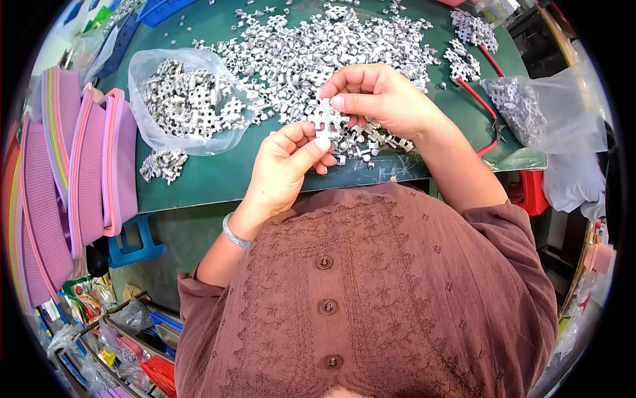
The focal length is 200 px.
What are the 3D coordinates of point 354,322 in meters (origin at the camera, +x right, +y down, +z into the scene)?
(0.031, 0.089, 0.125)

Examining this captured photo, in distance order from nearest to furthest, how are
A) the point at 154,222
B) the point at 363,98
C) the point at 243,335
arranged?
1. the point at 243,335
2. the point at 363,98
3. the point at 154,222

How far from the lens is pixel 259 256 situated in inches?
6.92

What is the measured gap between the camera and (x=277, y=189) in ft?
0.65

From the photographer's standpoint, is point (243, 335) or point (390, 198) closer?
point (243, 335)

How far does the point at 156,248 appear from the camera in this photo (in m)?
1.07

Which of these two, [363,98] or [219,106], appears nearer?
[363,98]

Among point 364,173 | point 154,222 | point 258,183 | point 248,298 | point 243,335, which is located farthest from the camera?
point 154,222

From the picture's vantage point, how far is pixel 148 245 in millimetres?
992

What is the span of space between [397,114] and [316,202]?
0.16 meters

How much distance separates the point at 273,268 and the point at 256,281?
0.02 meters

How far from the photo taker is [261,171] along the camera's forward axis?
8.00 inches

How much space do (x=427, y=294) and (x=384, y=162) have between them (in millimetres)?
196

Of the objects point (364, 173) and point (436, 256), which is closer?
point (436, 256)

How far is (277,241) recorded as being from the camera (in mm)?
181

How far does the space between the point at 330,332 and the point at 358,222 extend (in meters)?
0.10

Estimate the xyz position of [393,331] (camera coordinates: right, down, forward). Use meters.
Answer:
(0.058, 0.094, 0.112)

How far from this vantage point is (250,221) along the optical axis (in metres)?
0.22

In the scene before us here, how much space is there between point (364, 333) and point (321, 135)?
7.38 inches

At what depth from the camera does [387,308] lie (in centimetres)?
12.5

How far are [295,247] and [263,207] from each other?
0.06m

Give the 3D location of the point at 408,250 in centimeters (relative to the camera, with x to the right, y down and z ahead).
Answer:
(7.9, 4.1, 14.7)

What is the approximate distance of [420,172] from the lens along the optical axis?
0.27 metres
